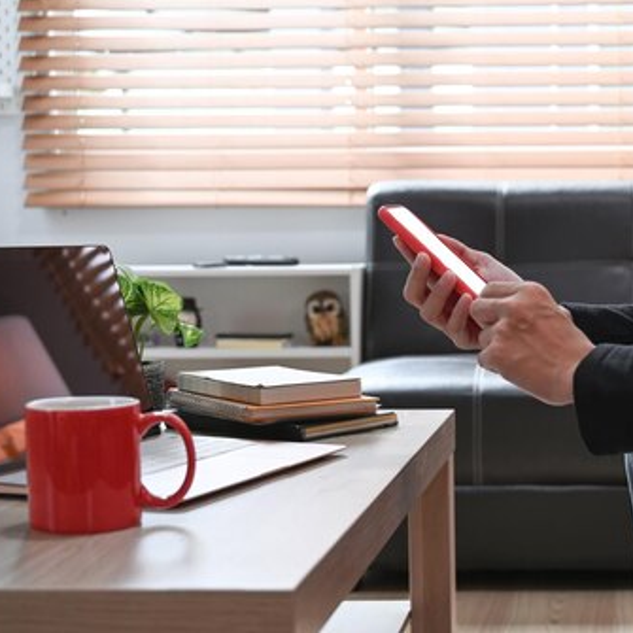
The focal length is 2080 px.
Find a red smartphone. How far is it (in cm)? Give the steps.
Pixel: (431, 248)
Endpoints: (380, 206), (480, 291)
Span in pixels = √((480 − 380)² + (291 − 206)²) = 131 px
True span ≈ 12.0 cm
Depth = focal length × true span / span in pixels = 2080 × 12.0 / 131 = 190.5 cm
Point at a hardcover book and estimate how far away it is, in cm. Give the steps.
Pixel: (288, 426)
Endpoints: (188, 426), (395, 424)
Span in pixels = √((395 − 188)² + (426 − 424)²) = 207 px
True span ≈ 19.8 cm
Depth = focal length × true span / span in pixels = 2080 × 19.8 / 207 = 199.0 cm
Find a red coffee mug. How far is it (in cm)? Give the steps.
Pixel: (91, 463)
Endpoints: (27, 471), (193, 450)
Span in pixels = √((193 − 27)² + (471 − 450)²) = 167 px
True span ≈ 12.6 cm
Depth = focal length × true span / span in pixels = 2080 × 12.6 / 167 = 156.9 cm
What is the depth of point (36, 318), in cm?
188.0
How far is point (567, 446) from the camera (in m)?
2.93
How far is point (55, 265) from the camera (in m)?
1.94
